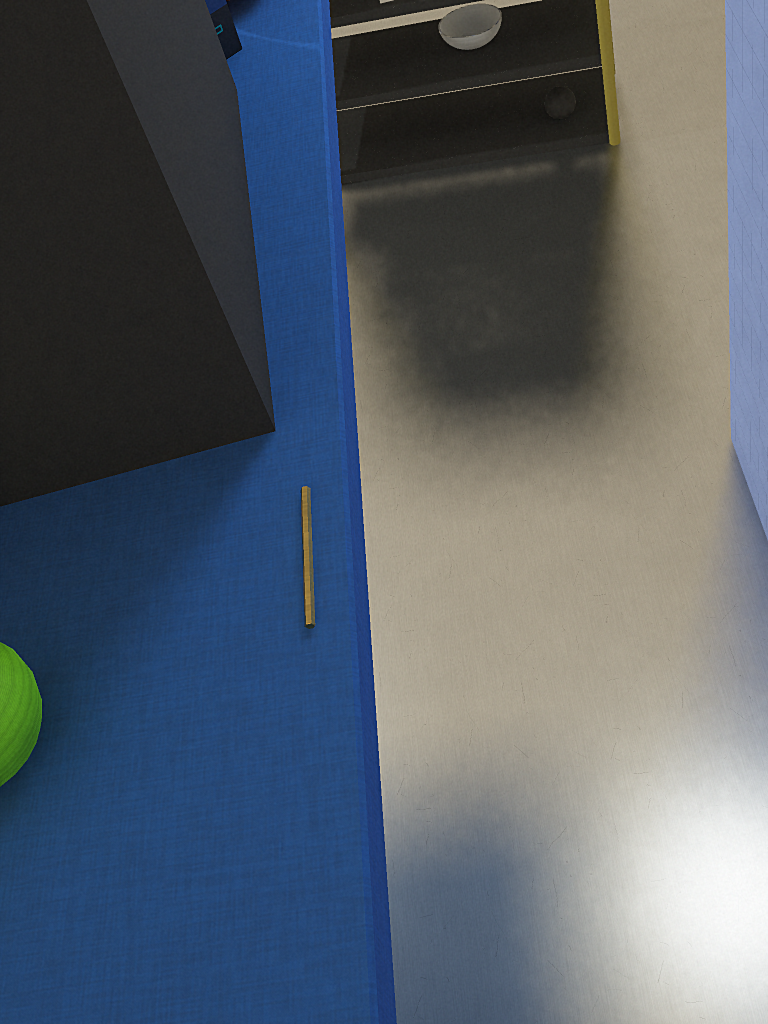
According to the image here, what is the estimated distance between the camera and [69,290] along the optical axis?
43.9cm

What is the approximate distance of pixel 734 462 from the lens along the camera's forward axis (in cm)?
159.4

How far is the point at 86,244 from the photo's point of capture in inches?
16.75

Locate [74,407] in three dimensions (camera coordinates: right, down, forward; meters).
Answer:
(-0.127, -0.043, 0.481)

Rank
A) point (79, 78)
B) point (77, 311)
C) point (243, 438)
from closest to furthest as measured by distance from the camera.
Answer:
point (79, 78) < point (77, 311) < point (243, 438)

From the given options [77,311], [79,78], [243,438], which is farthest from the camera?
[243,438]

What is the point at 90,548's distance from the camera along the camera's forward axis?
488 mm

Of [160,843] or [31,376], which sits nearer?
[160,843]

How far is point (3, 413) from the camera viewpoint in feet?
1.57

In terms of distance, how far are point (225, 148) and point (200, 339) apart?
0.17 meters

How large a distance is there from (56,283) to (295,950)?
9.90 inches

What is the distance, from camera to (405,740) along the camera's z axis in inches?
56.62

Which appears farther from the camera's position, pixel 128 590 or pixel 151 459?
pixel 151 459

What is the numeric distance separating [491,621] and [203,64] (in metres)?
1.03

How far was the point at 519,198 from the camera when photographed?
208.2cm

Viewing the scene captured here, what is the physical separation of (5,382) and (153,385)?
2.28 inches

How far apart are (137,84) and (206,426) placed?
0.480ft

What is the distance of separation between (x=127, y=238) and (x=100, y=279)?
0.02 meters

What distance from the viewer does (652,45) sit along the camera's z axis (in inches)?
90.42

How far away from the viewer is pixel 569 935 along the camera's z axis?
1.24 m

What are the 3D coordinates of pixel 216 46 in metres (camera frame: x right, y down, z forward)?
(-0.095, -0.263, 0.661)

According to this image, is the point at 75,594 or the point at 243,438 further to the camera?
the point at 243,438

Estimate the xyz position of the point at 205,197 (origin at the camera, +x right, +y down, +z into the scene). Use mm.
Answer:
(-74, -131, 486)
